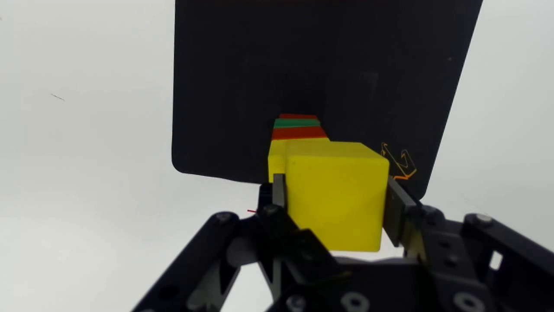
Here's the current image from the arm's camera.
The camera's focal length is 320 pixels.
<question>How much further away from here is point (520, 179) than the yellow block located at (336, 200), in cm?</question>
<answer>27.7 centimetres</answer>
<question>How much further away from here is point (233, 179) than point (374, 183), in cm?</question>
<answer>29.4 centimetres</answer>
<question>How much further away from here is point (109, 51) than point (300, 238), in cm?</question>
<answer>30.4 centimetres</answer>
